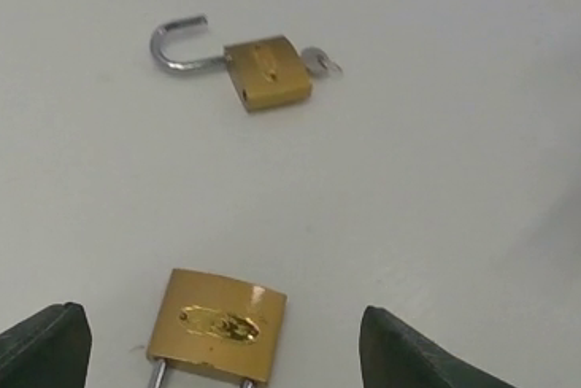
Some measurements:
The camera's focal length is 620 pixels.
tcp to the square brass padlock at pixel <218, 322> along the approach axis, how far
(A) 2.8 in
(B) 1.3 in
A
